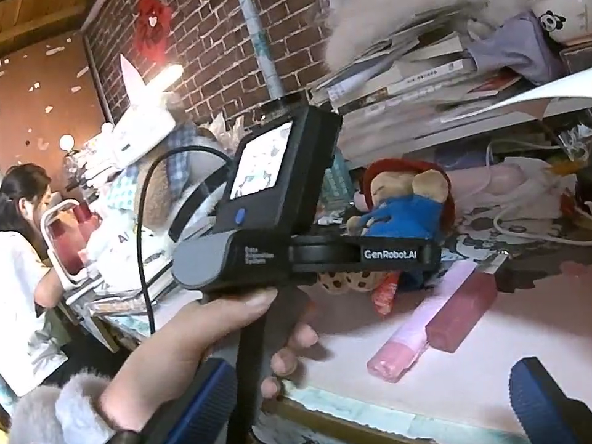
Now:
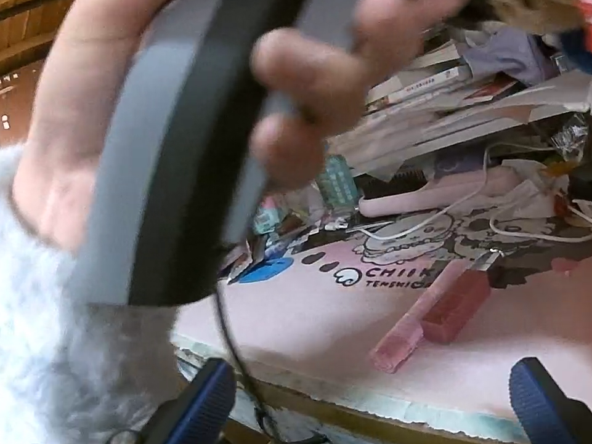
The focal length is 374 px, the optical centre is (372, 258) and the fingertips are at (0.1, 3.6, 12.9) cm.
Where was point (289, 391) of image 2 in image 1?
[281, 399]
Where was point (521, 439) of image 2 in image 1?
out of view
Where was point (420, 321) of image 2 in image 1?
[424, 327]
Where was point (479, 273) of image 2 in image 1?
[486, 276]
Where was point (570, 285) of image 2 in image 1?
[580, 290]
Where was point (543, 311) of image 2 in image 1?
[553, 318]
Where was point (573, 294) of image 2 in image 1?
[584, 300]
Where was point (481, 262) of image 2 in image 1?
[487, 263]
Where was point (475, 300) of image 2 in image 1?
[481, 304]
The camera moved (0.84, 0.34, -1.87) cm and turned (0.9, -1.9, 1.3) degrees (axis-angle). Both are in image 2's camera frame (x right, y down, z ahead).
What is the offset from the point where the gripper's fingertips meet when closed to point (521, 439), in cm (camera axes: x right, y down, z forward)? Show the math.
In image 1: out of view, so can't triangulate
Estimated depth ~ 15.1 cm
Right of the camera ~ 7.0 cm
Down from the camera ~ 8.6 cm
From the fingertips = (right, down, depth) - fingertips = (7.0, 8.6, 15.1) - (0.1, 3.6, 12.9) = (6.9, 5.0, 2.2) cm
Is that point where the fingertips would close? no
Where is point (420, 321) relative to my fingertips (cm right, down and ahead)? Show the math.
In image 1: (424, 327)
Lens distortion: small
Without the rotation = (424, 327) rotated by (-0.9, 1.9, -1.3) degrees = (439, 332)
Shift in x = 439 - 420 = 19 px
Pixels from centre = 439 - 372 = 67 px
Depth = (focal length * move right - pixels from centre * move ahead) / shift = (374 * 0.84 - 67 * (-1.87)) / 19 = (314.16 - (-125.29)) / 19 = 439.45 / 19 = 23.1 cm
Right of the camera = (x - centre x) * depth / focal length = (420 - 372) * 23.1 / 374 = 3.0 cm
Down from the camera = (y - centre y) * depth / focal length = (321 - 258) * 23.1 / 374 = 3.9 cm
From the fingertips = (right, down, depth) - fingertips = (3.0, 3.9, 23.1) - (0.1, 3.6, 12.9) = (2.9, 0.3, 10.2) cm
Is that point where the fingertips would close? no
